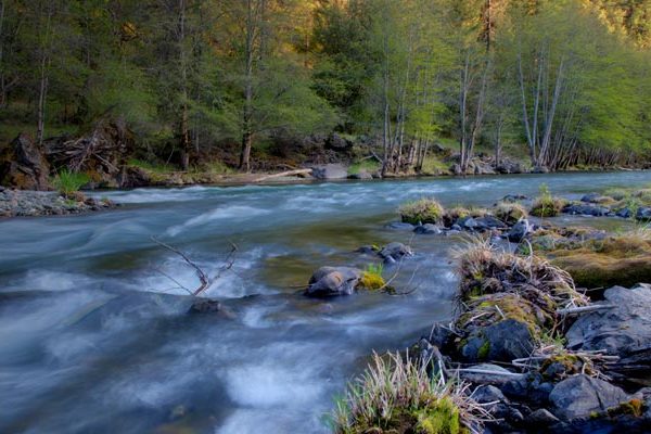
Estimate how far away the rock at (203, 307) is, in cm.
561.3
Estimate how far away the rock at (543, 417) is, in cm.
284.6
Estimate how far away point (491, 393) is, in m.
3.060
